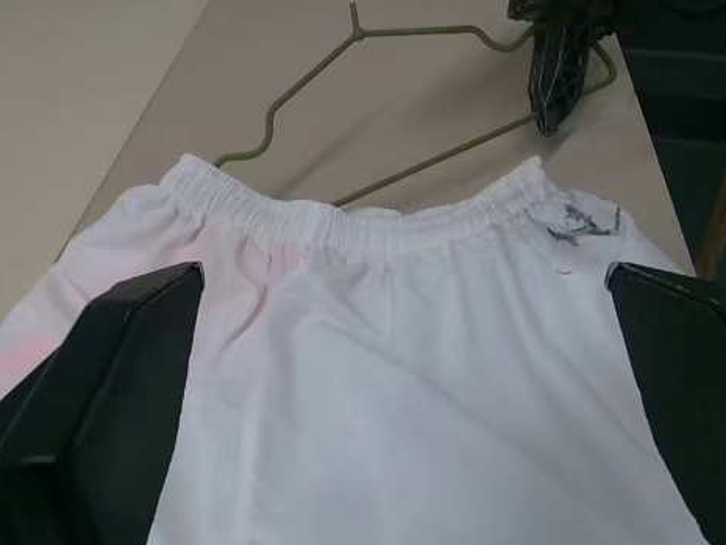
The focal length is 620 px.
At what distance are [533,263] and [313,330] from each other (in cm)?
11.7

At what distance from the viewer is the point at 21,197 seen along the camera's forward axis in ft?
1.475

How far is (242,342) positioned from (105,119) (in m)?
0.300

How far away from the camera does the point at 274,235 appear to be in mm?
362

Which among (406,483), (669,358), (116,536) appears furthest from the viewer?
(406,483)

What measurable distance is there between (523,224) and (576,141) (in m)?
0.097

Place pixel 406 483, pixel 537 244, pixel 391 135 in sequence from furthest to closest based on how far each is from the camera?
pixel 391 135, pixel 537 244, pixel 406 483

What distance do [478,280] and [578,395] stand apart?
78mm

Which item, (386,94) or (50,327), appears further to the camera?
(386,94)

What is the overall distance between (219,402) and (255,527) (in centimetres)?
6.4

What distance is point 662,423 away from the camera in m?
0.091

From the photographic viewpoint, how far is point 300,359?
29.7cm

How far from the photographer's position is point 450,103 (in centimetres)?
44.3

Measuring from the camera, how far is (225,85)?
514 millimetres

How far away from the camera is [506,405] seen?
272mm

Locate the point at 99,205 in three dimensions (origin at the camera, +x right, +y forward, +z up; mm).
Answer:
(-186, 428, 47)

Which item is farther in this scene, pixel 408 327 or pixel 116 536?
pixel 408 327

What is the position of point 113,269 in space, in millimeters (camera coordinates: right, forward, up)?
(-148, 362, 2)

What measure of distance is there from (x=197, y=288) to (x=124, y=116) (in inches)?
18.10

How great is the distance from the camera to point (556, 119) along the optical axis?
1.240ft

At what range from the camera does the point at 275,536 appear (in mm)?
242

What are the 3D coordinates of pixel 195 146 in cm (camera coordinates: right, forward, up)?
(-12.6, 45.9, 9.5)

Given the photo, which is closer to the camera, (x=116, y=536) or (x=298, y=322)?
(x=116, y=536)
